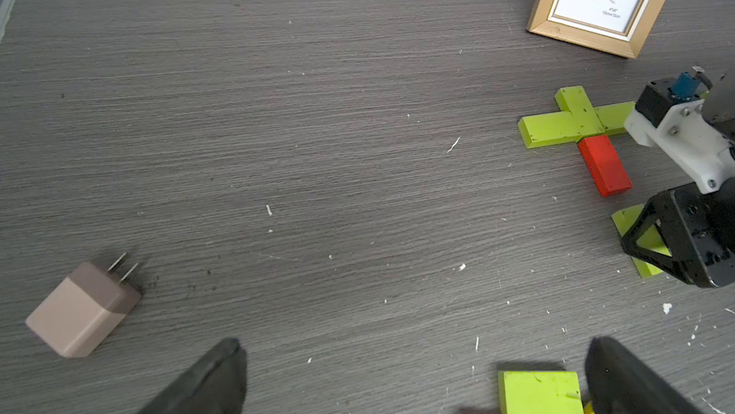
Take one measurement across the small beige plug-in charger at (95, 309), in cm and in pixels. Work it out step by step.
Physical span ≈ 4.7 cm
Opposite edges: (64, 278), (115, 328)
Span in the image = sqrt((115 - 64)^2 + (328 - 278)^2) = 71 px
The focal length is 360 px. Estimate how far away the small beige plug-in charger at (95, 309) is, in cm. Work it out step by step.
Depth = focal length * physical span / span in the image = 360 * 4.7 / 71 = 23.8 cm
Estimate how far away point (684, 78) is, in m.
0.281
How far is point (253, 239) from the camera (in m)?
0.301
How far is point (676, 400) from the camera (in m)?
0.070
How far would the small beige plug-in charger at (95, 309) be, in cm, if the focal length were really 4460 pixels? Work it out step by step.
Depth = focal length * physical span / span in the image = 4460 * 4.7 / 71 = 295.2 cm
